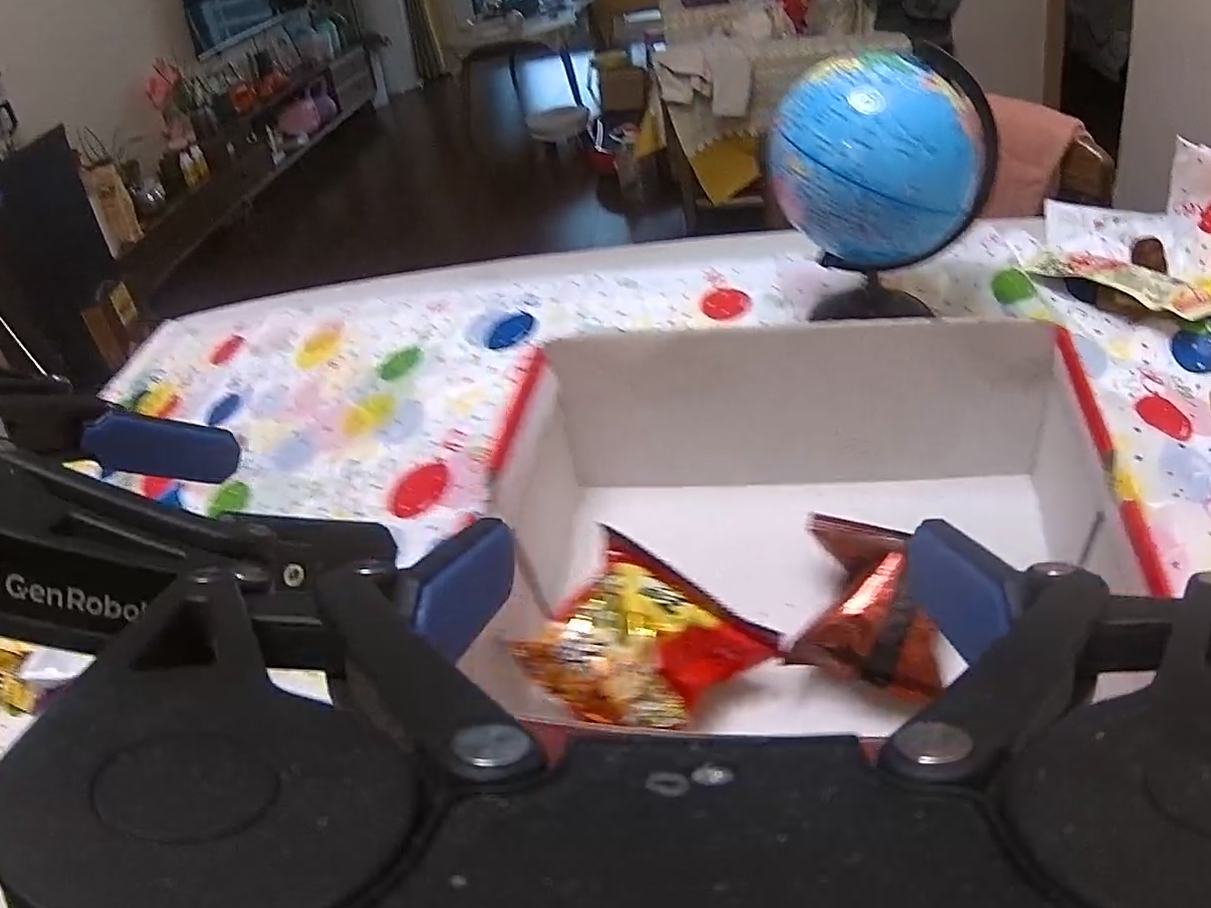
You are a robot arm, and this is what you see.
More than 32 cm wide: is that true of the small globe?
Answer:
Nope.
